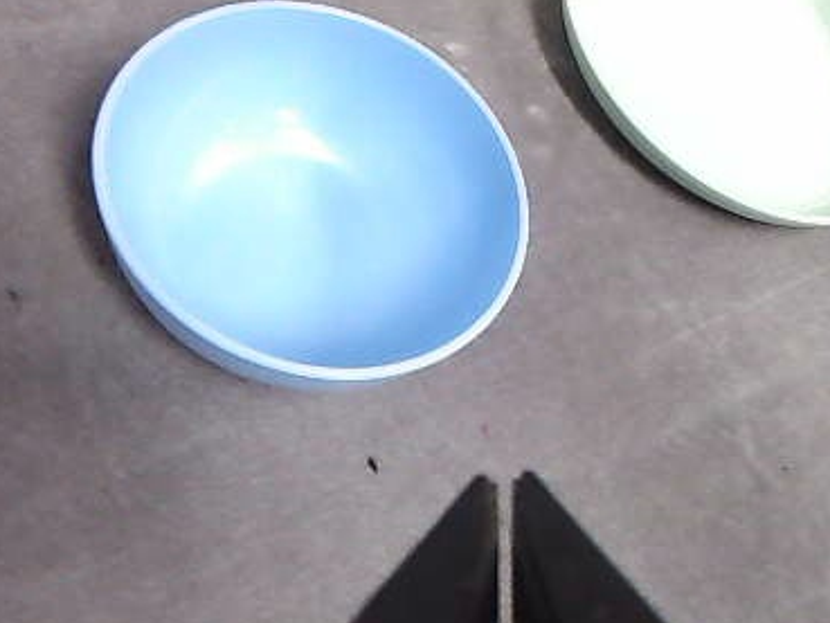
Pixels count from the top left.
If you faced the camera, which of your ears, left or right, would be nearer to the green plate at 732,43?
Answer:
left
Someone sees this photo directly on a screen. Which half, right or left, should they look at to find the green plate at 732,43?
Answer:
right
